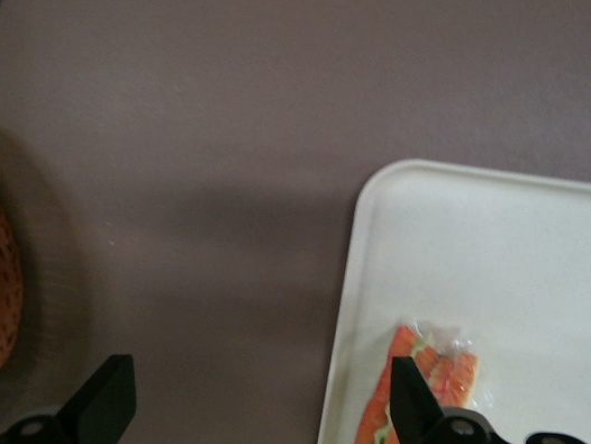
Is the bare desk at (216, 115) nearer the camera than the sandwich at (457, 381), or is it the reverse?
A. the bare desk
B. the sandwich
B

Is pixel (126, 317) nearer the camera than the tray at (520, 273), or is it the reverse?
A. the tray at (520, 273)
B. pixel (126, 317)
A

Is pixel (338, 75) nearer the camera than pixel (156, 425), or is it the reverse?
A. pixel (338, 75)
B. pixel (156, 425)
A

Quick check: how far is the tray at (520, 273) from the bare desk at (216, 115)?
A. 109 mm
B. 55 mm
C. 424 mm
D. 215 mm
D

